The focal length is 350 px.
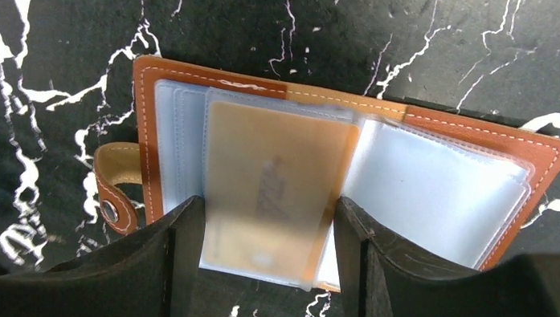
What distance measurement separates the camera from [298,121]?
123mm

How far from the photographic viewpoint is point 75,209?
0.185 m

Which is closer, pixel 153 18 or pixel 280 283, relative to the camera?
pixel 153 18

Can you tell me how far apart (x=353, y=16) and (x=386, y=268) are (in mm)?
82

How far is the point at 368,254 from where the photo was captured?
8.4 cm

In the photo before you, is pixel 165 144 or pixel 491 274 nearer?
pixel 491 274

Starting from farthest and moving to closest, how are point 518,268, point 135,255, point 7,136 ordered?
point 7,136 → point 135,255 → point 518,268

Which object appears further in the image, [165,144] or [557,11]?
[165,144]

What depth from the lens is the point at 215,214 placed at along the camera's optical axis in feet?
0.488

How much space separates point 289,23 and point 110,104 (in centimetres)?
8.3

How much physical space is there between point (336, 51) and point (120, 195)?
11.2cm

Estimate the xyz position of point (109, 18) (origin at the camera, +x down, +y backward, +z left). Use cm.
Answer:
(-5.1, -12.9, 6.2)

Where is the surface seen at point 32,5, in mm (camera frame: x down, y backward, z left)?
(-57, -131, 92)

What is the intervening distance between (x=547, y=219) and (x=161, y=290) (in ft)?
0.492

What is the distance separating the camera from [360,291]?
91 millimetres

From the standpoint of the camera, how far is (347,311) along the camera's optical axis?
0.110 metres

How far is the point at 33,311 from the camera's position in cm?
4.8

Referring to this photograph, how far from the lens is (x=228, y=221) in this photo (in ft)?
0.493

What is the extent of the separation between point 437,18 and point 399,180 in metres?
0.059

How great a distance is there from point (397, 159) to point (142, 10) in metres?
0.107

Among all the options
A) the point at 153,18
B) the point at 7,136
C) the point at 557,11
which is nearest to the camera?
the point at 557,11

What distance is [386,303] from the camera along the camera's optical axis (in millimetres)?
68

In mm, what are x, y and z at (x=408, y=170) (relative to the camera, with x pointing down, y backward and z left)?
(5, -132, -49)
